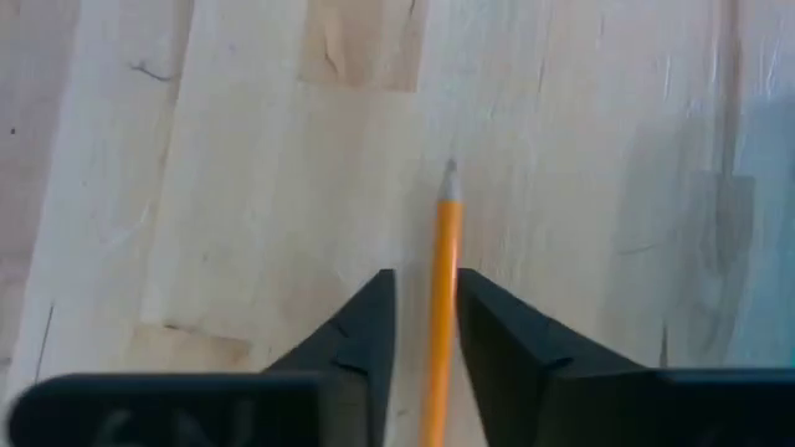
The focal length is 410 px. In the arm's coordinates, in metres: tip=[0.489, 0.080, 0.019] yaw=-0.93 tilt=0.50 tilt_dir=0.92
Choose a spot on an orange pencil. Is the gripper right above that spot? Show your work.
Orange pencil: at (444, 236)
Spot straight below the gripper: (438, 289)
Gap right in the image ≈ 0.002 m
Gap up in the image ≈ 0.016 m
Image right, in the arm's axes = (cos(yaw), sin(yaw)) = (cos(-0.93), sin(-0.93)) = (0.598, -0.802)
Image up, in the arm's axes = (-sin(yaw), cos(yaw)) = (0.802, 0.598)
Move = gap right × image right + gap up × image up = 0.002 × (0.598, -0.802) + 0.016 × (0.802, 0.598) = (0.014, 0.008) m
Target = tip + move = (0.489, 0.080) + (0.014, 0.008) = (0.503, 0.088) m
Length of the move = √(0.014² + 0.008²) = 0.016 m
Lined up (within 0.02 m)? 0.016 < 0.02, so yes
